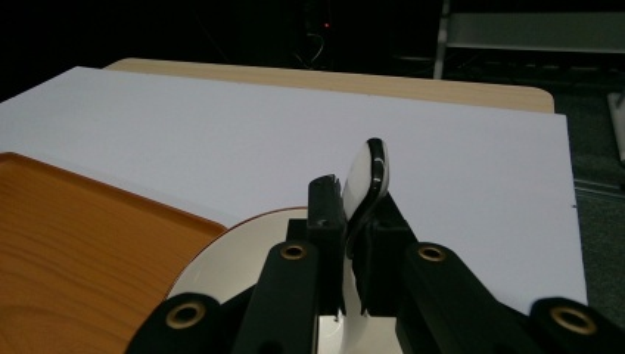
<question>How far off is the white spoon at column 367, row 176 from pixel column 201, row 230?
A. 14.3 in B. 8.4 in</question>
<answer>B</answer>
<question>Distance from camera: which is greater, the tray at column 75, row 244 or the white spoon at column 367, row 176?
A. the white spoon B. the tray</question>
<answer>B</answer>
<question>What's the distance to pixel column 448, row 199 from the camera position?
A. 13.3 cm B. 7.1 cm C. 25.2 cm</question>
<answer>C</answer>
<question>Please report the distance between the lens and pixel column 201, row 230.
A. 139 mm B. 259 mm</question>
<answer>B</answer>
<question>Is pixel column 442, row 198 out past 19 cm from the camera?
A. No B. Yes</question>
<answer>B</answer>
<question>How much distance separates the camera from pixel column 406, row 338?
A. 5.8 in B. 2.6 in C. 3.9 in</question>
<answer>B</answer>
